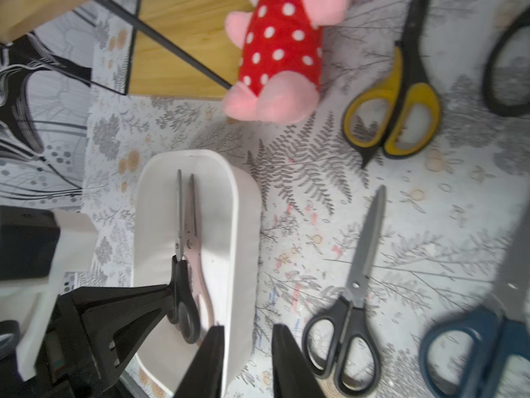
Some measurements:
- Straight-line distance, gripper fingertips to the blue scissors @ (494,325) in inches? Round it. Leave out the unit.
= 7
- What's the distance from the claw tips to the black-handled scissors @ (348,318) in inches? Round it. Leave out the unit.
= 6
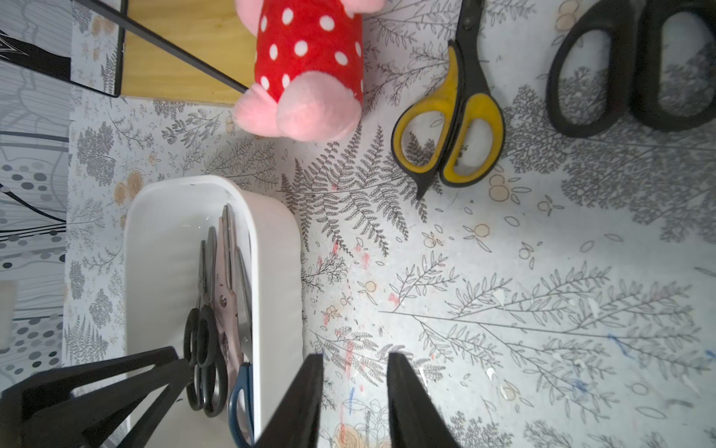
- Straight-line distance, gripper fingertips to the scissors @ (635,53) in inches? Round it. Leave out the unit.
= 8
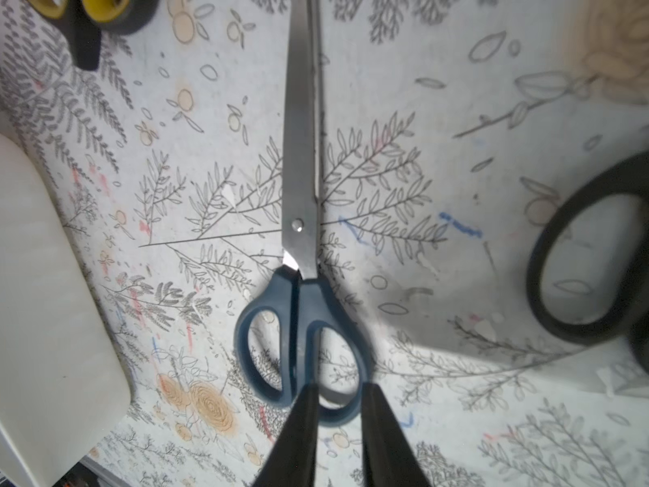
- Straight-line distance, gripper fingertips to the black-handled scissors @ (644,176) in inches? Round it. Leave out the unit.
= 4
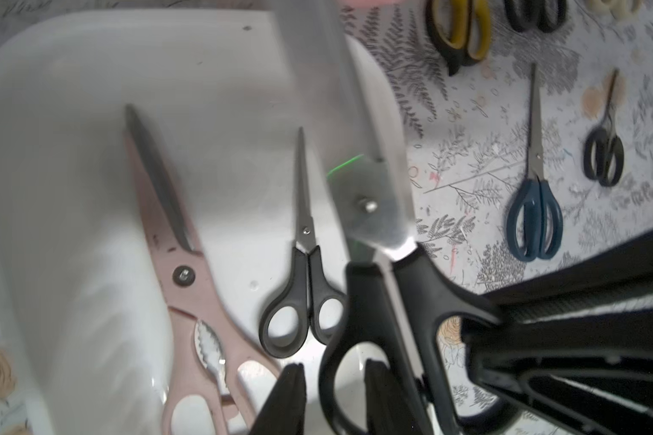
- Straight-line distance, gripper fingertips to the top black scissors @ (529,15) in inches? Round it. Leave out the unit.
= 13
